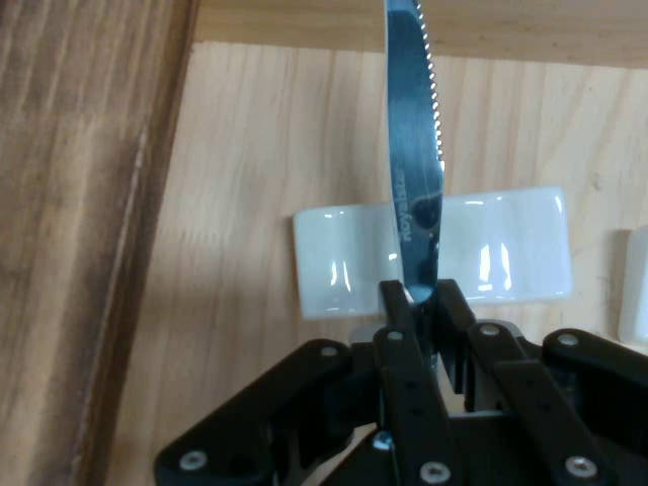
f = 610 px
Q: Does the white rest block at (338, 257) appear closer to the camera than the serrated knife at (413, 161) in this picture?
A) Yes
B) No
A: B
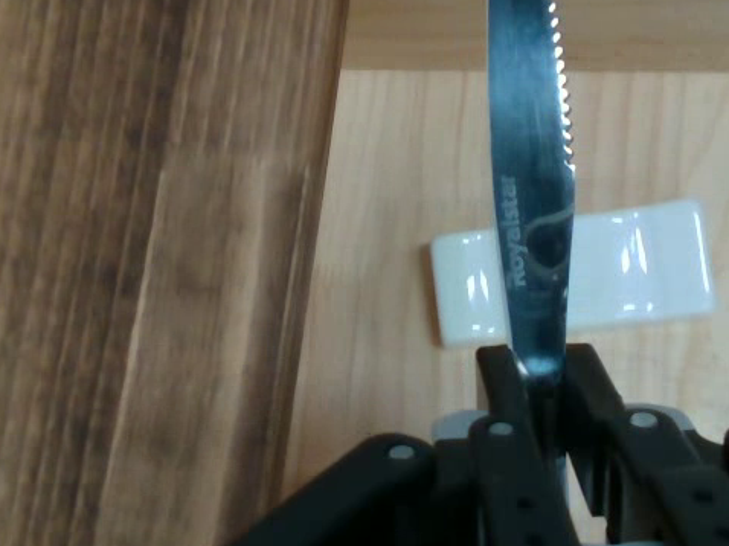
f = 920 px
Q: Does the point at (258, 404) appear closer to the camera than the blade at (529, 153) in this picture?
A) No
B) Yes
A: A
